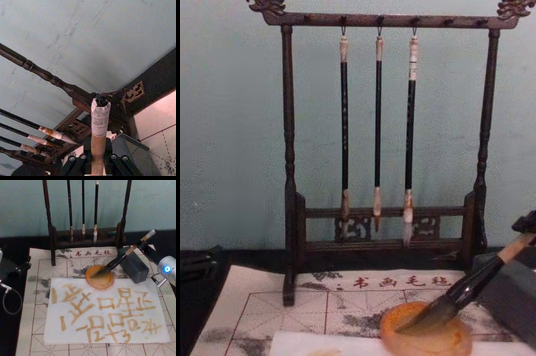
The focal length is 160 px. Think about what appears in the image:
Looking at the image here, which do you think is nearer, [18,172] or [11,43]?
[11,43]

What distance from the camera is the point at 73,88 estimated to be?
0.761 feet

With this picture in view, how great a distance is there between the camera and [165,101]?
254 mm

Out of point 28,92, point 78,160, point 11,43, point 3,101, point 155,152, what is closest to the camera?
point 78,160

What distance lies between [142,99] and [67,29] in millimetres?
188

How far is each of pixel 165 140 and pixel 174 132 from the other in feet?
0.05

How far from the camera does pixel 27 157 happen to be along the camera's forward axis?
371 millimetres

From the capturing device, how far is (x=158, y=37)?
0.963 feet

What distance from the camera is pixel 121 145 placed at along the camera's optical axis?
0.20m

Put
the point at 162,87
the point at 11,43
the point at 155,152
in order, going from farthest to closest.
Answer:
the point at 11,43
the point at 162,87
the point at 155,152

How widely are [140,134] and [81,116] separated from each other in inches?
8.61

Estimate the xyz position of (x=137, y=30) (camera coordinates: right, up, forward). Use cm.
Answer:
(8.7, 10.2, 28.6)

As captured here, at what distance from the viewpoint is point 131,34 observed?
29.2 centimetres

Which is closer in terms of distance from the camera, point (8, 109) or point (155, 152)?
point (155, 152)

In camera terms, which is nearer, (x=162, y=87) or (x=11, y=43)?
(x=162, y=87)

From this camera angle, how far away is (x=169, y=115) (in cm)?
23.7

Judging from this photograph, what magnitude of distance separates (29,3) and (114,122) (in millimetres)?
235

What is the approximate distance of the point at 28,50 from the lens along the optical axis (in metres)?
0.32

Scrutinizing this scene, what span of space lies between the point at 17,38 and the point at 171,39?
0.28 metres

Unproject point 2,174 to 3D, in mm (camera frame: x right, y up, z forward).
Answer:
(-466, -476, 875)

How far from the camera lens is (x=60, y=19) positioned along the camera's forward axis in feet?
0.92

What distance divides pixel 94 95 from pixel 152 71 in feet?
0.45

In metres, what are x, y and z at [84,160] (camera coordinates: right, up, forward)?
(-0.003, -0.063, 0.138)
